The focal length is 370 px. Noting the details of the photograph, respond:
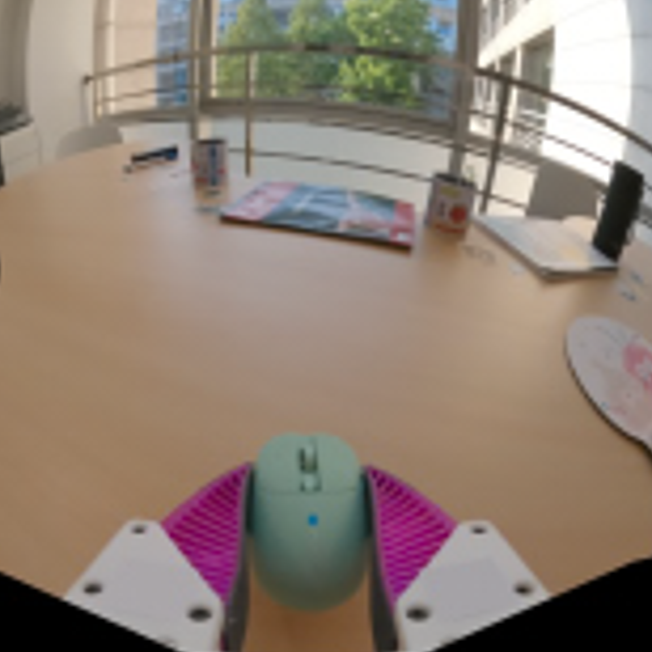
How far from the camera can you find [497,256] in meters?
0.503

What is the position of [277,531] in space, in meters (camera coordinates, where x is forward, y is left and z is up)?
(0.112, 0.016, -0.070)

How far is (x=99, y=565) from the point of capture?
0.063 metres

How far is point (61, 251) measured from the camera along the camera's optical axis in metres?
0.432

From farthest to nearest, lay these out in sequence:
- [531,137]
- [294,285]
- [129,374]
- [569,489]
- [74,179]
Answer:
[531,137]
[74,179]
[294,285]
[129,374]
[569,489]

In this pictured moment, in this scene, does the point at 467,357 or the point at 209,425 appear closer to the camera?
the point at 209,425

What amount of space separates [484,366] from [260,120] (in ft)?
6.579

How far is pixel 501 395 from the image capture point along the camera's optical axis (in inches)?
11.36

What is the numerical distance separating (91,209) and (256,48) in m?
1.644

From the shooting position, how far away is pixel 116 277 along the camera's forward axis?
384mm

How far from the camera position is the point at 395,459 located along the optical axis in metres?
0.237

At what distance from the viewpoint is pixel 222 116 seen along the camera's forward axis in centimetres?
189.5

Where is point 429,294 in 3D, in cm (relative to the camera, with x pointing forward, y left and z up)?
(40.1, -11.6, 3.6)

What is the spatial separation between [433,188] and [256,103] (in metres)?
1.749

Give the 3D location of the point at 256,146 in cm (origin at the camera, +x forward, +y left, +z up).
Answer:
(194.2, 39.1, 104.4)

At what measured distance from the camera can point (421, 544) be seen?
88 mm

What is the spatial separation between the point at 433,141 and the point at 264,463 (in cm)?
189.4

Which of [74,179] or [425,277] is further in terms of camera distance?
[74,179]

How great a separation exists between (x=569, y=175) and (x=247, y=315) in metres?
1.416

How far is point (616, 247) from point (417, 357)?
63.7 cm

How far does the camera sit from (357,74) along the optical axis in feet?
5.102

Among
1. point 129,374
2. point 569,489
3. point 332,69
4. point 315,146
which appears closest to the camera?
point 569,489

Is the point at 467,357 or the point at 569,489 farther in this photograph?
the point at 467,357
